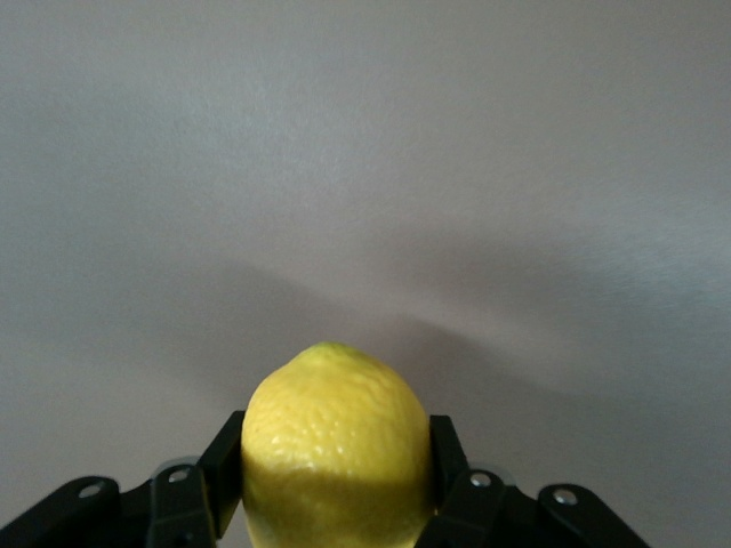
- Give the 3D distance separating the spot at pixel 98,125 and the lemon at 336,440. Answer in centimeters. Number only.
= 21.4
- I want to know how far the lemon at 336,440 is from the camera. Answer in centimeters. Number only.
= 11.9
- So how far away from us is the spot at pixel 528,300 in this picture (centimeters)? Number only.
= 22.0
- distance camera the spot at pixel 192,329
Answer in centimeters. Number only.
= 24.4
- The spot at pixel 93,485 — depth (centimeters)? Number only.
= 10.8
